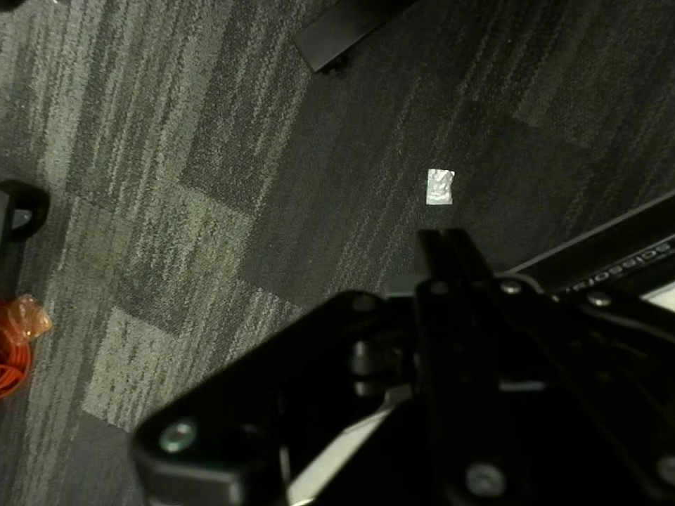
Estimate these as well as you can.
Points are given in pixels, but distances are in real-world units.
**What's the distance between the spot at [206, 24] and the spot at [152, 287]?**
21.6 inches

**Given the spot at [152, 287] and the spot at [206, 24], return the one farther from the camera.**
The spot at [152, 287]

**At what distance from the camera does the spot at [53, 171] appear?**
44.4 inches

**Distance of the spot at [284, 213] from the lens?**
39.6 inches

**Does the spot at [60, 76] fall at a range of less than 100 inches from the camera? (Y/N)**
Y

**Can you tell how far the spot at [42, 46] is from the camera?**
41.5 inches

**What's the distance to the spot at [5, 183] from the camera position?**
44.4 inches

